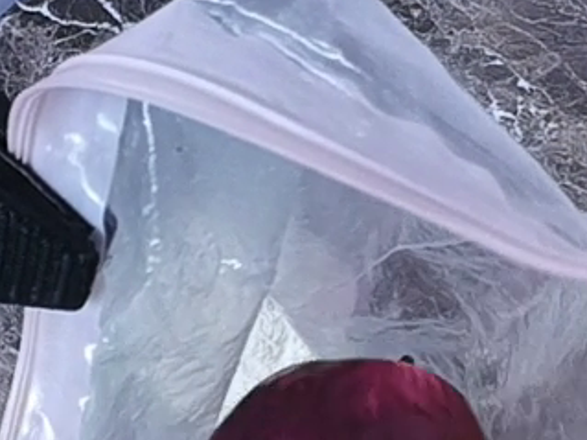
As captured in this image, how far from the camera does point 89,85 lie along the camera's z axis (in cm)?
7.4

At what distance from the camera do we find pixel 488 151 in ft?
1.12

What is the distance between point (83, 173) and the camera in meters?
0.09

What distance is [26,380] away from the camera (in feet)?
0.34

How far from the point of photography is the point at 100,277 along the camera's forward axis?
0.311 ft

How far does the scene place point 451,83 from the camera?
368mm

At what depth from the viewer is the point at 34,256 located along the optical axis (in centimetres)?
8.6

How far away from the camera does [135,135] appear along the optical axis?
8.7cm

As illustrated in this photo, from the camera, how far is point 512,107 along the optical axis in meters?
0.36
